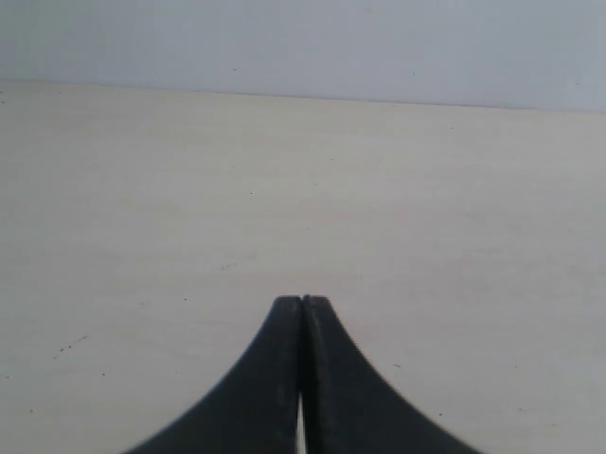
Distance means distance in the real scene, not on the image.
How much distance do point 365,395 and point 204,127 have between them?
54.3 cm

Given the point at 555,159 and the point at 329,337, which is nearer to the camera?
the point at 329,337

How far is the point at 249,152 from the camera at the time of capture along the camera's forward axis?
0.539 meters

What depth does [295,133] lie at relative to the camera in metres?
0.587

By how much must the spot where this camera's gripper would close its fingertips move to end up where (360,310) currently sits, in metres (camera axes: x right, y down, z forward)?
(0.043, 0.048, 0.235)

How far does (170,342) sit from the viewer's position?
1.052 feet

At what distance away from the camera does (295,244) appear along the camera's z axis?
0.411 metres

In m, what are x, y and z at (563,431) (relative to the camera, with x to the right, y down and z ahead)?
(0.160, 0.138, 0.287)

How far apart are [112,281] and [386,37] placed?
0.484 meters

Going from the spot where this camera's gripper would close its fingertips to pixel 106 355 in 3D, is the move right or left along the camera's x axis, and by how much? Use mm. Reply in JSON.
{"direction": "left", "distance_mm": 130}

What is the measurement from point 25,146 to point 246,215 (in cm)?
27.4

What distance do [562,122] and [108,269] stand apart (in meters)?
0.623

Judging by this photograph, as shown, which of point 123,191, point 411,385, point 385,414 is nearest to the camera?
point 385,414

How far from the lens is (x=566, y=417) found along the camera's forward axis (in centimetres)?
29.5

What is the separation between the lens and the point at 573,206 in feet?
1.611

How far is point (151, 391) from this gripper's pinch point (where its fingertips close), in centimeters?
21.3

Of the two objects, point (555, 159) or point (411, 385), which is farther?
point (555, 159)

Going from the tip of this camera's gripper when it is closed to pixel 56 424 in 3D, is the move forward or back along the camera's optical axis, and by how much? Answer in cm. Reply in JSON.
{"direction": "forward", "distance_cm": 15.1}

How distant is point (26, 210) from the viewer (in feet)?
1.399

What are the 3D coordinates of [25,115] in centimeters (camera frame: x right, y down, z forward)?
(-33.7, -11.0, 57.5)

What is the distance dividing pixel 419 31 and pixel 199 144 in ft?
1.121

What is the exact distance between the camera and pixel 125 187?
46.5 cm

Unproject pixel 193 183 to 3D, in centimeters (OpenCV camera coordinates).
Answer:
(-11.1, -2.3, 47.9)

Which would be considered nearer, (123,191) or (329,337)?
(329,337)

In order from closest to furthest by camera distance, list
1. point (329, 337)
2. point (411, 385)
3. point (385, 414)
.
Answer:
point (385, 414)
point (329, 337)
point (411, 385)

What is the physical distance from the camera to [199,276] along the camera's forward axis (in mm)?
373
